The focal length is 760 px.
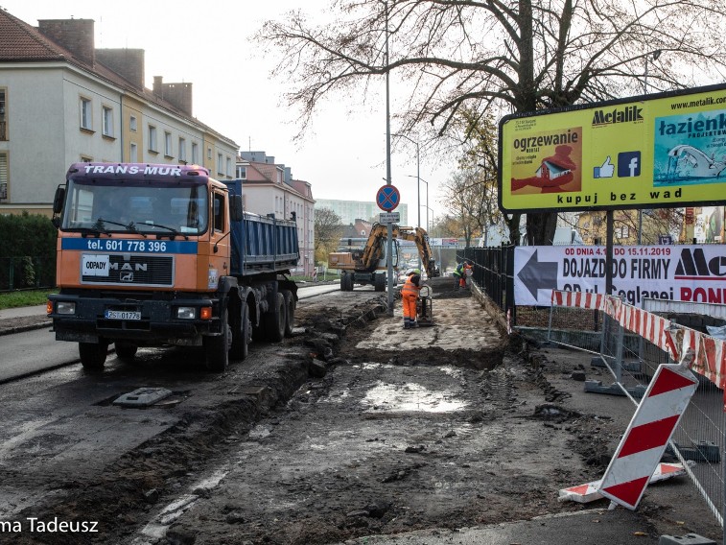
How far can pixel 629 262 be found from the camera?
507 inches

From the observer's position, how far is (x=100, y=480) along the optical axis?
5580 mm

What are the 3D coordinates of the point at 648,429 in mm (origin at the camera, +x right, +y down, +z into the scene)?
(1812, 995, 4881)

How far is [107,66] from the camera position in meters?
45.0

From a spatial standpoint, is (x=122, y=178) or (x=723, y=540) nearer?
(x=723, y=540)

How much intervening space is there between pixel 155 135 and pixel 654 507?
44009 millimetres

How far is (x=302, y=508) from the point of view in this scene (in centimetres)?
527

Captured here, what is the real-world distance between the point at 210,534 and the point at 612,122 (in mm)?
10051

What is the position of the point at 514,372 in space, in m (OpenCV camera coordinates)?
(2.30, 1.52, 11.62)

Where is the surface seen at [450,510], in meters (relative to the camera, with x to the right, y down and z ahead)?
(0.59, 1.62, 5.20)

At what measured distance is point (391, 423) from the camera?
26.9 feet

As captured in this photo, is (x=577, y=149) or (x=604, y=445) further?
(x=577, y=149)

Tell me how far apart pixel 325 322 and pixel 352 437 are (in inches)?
408

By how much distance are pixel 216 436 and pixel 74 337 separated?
3.39m

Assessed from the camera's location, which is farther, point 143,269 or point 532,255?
point 532,255

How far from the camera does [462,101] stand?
66.2 ft

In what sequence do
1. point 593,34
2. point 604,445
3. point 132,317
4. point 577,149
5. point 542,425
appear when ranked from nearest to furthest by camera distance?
point 604,445 → point 542,425 → point 132,317 → point 577,149 → point 593,34

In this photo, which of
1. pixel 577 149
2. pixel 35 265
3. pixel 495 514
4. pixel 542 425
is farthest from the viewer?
pixel 35 265

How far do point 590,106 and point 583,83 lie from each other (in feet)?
21.1

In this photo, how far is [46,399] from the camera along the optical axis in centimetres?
871

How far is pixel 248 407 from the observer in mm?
8785

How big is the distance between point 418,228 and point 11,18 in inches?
874

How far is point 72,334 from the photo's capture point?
991 cm
